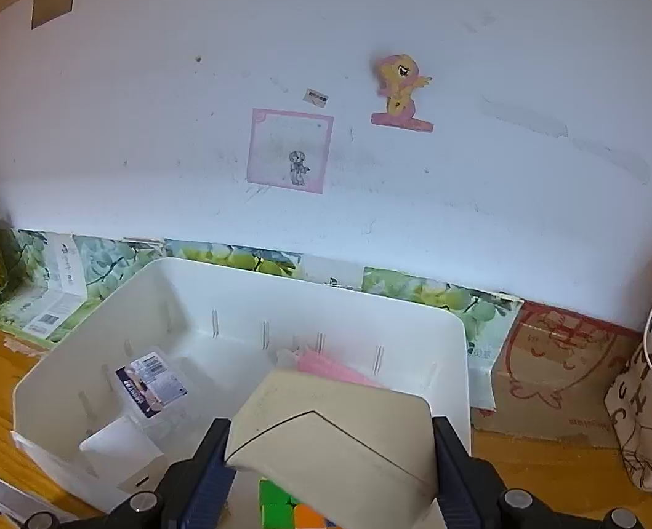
Prompt: Which is nearer to the camera, would you say: the spot at (631,182) or the spot at (586,310)? Reply in plain English.
Response: The spot at (631,182) is nearer.

Prompt: Which is nearer to the camera, would you say: the spot at (394,25) or the spot at (634,344)? Reply in plain English.
Response: The spot at (394,25) is nearer.

Prompt: Under 20 centimeters from the camera, the spot at (487,327)? Yes or no?
Response: no

Prompt: Is the spot at (492,262) in excess of 57 centimeters from the lens? Yes or no?
Response: no

Prompt: How far away from the viewer does the spot at (599,431) sit? Reply in plain English.
Response: Looks like 30.4 centimeters.

Prompt: How far apart, point to point, are the spot at (631,182) and the spot at (492,262)? Reply in plain English.
Response: Just about 16.4 centimeters.

Prompt: dist the spot at (586,310) to the spot at (634,344)? Reply in plain English.
Response: I get 9.3 centimeters.

